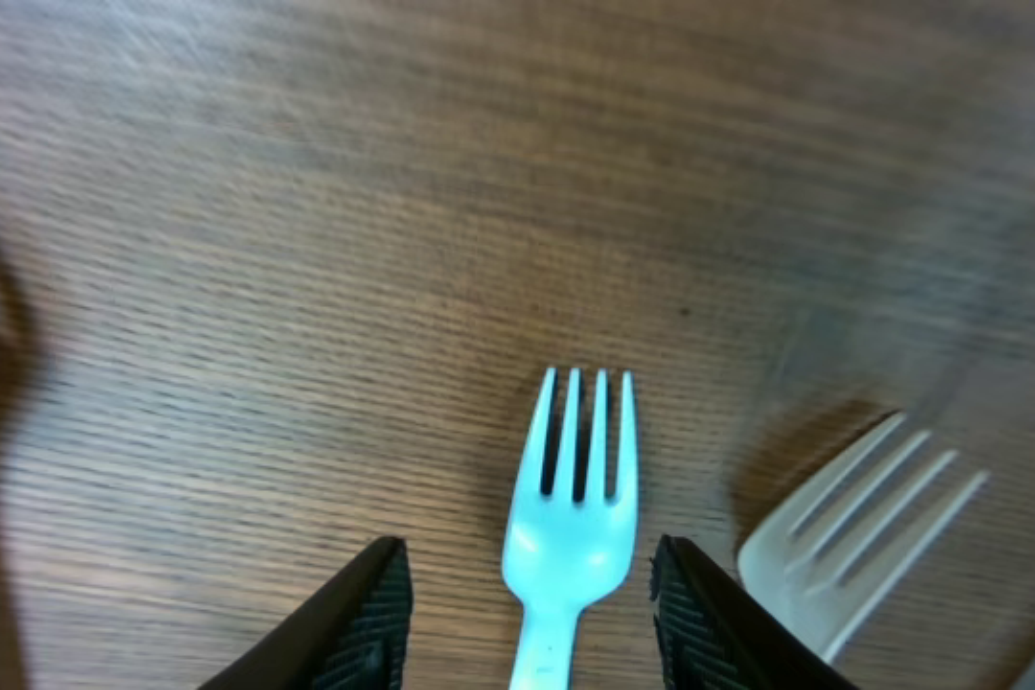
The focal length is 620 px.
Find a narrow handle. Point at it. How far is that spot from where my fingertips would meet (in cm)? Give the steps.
Where the fingertips would meet: pixel (533, 566), depth ≈ 9.5 cm
Narrow handle: pixel (549, 625), depth ≈ 13.3 cm
Ahead = object depth − fingertip depth = 13.3 − 9.5 = 3.8 cm
Right of the fingertips ≈ 0.3 cm
Down from the fingertips ≈ 2.6 cm
Total distance = √(ahead² + right² + down²) = √(3.8² + 0.3² + 2.6²) = 4.6 cm
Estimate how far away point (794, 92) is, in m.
0.10
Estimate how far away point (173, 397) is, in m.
0.11
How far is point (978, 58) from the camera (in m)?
0.10
